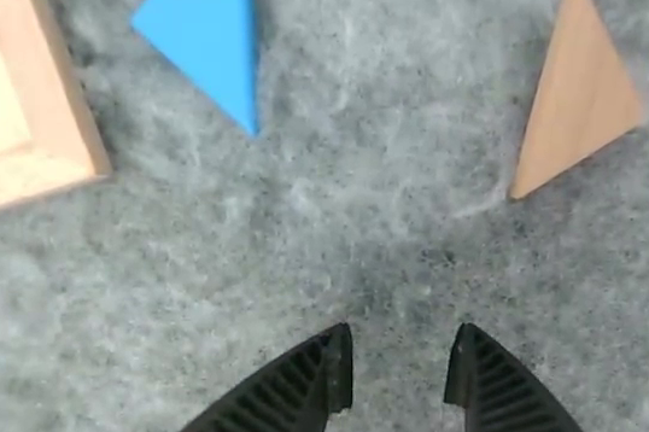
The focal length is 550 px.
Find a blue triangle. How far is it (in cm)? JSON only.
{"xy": [206, 31], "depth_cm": 11.7}
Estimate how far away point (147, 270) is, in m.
0.130
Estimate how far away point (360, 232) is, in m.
0.132
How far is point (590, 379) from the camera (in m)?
0.143
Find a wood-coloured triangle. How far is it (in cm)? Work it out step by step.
Position in the image: (582, 91)
Edges: (537, 86), (645, 115)
Size in the image = √((645 − 537)² + (115 − 86)²) = 112 px
Real size ≈ 2.5 cm
Depth = focal length × real size ÷ size in the image = 550 × 2.5 ÷ 112 = 12.3 cm
